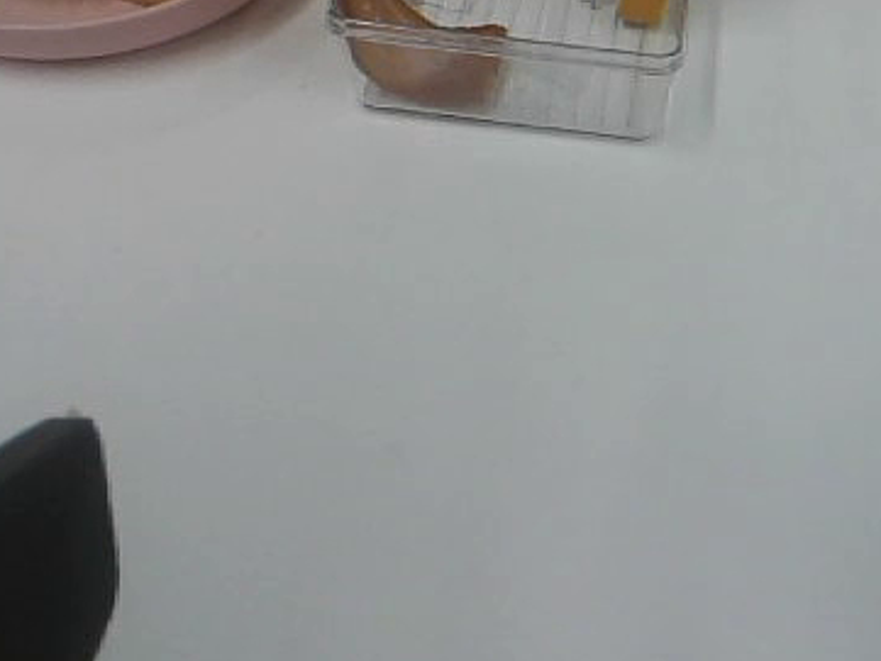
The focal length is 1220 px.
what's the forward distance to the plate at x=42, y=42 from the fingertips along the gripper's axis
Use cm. 35.9
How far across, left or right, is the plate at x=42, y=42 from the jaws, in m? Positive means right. -0.201
